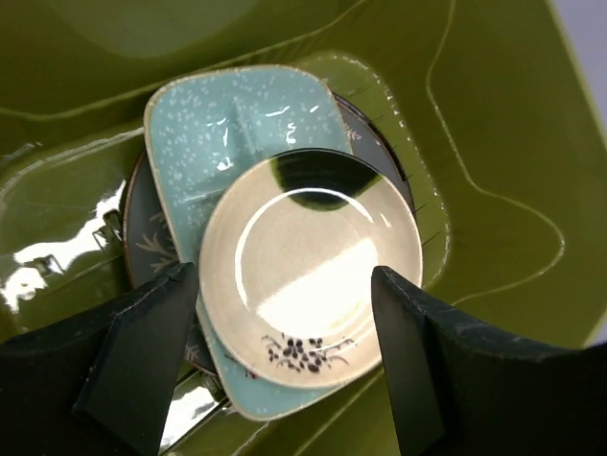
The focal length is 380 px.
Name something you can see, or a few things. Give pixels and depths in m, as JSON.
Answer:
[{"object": "plastic bin", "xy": [495, 112], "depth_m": 0.310}]

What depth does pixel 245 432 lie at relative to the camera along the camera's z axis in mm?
269

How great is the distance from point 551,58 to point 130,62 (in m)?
0.28

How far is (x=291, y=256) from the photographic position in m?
0.23

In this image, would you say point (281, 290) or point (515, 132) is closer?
point (281, 290)

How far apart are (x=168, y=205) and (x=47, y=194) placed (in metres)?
0.09

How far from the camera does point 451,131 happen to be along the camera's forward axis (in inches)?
13.65

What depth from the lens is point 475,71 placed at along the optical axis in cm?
30.6

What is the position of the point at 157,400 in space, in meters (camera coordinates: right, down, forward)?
(-0.044, 0.052, 0.111)

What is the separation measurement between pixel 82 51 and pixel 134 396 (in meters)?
0.15

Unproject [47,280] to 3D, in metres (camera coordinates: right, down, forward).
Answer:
(-0.155, 0.032, 0.223)

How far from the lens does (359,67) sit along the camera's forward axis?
1.161 feet

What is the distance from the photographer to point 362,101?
0.35 metres

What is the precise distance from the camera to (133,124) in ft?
0.83

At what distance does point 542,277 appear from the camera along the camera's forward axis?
0.951ft

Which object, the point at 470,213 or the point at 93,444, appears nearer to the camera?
the point at 93,444

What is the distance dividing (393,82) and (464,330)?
1.057 feet

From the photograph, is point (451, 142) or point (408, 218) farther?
point (451, 142)
